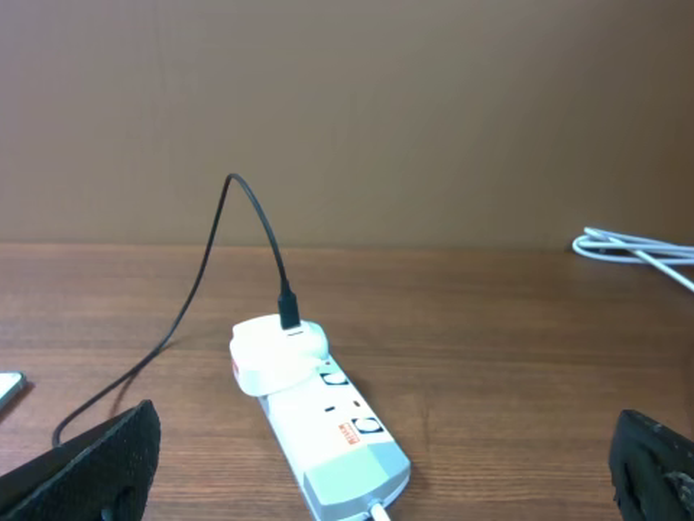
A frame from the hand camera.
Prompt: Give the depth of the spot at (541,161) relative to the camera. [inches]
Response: 23.5 in

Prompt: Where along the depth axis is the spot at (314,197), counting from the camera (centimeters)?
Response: 62.9 cm

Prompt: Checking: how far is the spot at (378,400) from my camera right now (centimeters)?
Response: 37.2 cm

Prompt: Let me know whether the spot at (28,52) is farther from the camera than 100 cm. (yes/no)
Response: no

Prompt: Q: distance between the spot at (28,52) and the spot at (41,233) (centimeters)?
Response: 23.0 cm

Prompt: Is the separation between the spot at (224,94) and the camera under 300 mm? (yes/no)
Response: no

